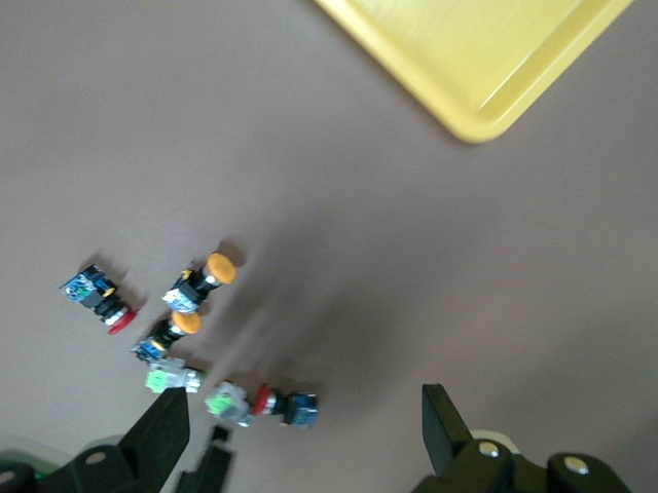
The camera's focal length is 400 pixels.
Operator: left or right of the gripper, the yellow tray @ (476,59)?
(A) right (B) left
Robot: (A) right
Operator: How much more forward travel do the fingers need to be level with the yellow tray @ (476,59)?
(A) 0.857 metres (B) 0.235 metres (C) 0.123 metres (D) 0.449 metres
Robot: (B) 0.235 metres
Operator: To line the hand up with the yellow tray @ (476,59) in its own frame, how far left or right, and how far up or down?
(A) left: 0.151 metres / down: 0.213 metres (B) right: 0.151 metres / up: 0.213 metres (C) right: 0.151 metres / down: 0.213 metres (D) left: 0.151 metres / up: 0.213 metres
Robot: (B) right: 0.151 metres / up: 0.213 metres
